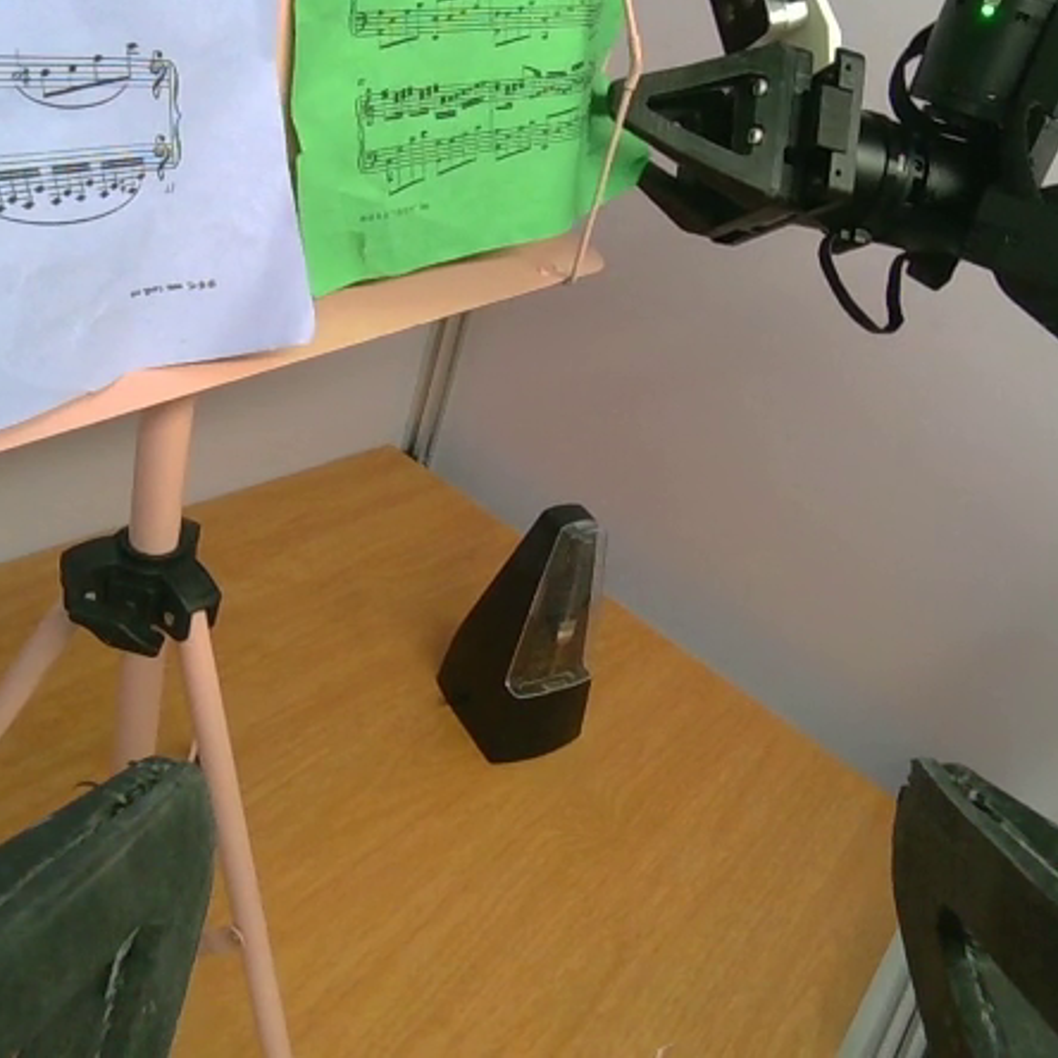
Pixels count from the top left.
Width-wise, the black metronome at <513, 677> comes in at 10.2 centimetres.
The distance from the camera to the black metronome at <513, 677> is 70.8 centimetres.
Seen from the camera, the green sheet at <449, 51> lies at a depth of 30.0 centimetres.
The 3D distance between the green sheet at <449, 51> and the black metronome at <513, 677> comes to 50.0 centimetres.
